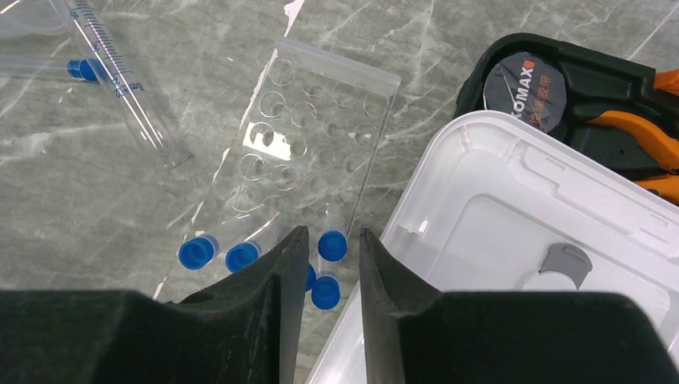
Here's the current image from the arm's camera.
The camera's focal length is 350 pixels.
1. To narrow the gap between the white lid at x=508, y=196 and the blue-capped test tube at x=333, y=238 by nudging only the blue-capped test tube at x=333, y=238, which side of the blue-capped test tube at x=333, y=238 do you touch, left or right, in the camera's view?
left
2. Shove the white lid at x=508, y=196 away from the blue-capped test tube at x=333, y=238: does it go right or left in this picture?
right
